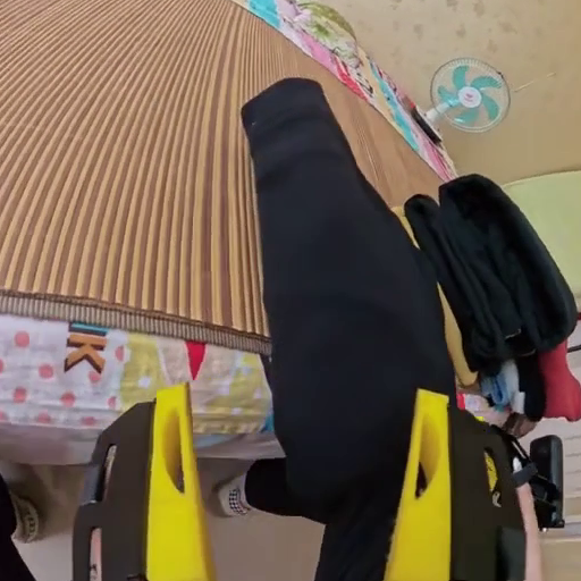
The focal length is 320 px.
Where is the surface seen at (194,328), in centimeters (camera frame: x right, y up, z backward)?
(-5.9, -2.1, -19.2)

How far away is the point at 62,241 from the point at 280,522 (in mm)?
910

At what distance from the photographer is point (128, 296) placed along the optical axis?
17.3cm

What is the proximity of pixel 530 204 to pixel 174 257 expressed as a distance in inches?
97.13

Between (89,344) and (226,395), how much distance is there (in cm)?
9.4

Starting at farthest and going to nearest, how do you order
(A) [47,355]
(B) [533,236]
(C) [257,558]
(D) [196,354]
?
(C) [257,558] > (B) [533,236] > (D) [196,354] > (A) [47,355]

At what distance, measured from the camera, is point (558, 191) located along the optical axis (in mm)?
1778

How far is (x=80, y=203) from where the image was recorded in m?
0.182

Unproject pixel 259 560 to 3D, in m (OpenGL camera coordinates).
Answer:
(-0.098, -0.710, -0.650)

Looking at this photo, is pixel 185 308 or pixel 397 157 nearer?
pixel 185 308

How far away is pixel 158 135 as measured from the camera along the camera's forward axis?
258 millimetres

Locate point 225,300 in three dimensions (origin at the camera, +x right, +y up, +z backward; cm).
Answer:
(-4.4, -0.6, -21.7)

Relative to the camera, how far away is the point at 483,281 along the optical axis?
437 mm

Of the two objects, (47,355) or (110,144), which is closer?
(47,355)

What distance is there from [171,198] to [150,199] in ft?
0.061

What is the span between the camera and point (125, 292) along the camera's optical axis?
0.568 ft

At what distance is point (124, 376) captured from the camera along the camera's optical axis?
163mm

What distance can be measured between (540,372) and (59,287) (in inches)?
29.94

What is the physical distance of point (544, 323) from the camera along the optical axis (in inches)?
15.32

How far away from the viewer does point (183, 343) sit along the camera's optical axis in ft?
0.610

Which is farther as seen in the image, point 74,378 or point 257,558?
point 257,558

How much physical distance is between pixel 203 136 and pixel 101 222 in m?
0.153

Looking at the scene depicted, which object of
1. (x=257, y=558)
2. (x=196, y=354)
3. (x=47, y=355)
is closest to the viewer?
(x=47, y=355)
